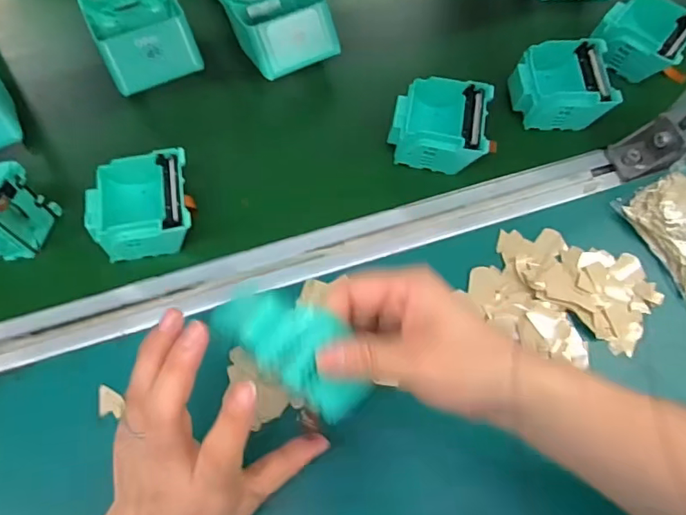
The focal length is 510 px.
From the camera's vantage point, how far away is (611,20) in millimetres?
493

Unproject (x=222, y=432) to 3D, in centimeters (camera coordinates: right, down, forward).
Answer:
(-5.1, 7.4, 21.8)

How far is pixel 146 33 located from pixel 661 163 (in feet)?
1.498

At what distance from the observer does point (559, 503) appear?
1.170ft

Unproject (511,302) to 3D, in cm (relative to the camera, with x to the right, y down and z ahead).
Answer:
(13.1, 3.5, 40.2)

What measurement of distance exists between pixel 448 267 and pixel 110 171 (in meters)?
0.279

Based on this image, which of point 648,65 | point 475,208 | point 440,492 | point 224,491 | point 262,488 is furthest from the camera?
point 648,65

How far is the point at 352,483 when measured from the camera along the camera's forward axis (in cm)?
40.0

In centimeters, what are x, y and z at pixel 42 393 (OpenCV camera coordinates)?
(-20.6, 9.3, 35.3)

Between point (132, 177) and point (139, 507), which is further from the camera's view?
point (132, 177)

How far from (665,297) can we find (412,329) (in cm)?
26.7

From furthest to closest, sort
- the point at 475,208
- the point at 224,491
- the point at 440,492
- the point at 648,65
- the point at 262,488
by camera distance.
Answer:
the point at 648,65 → the point at 475,208 → the point at 440,492 → the point at 262,488 → the point at 224,491

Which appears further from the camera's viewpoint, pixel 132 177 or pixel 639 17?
pixel 639 17

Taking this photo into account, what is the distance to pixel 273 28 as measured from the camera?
0.451m

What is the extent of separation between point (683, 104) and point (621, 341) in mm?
200

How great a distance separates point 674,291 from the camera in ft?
1.339

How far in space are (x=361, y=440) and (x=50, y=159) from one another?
0.369 metres

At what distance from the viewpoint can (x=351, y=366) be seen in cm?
24.8

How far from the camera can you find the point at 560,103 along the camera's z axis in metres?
0.448

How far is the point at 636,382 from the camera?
38.4 cm

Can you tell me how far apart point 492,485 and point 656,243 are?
0.233 meters

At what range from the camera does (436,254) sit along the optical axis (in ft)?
1.376

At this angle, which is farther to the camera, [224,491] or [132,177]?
[132,177]
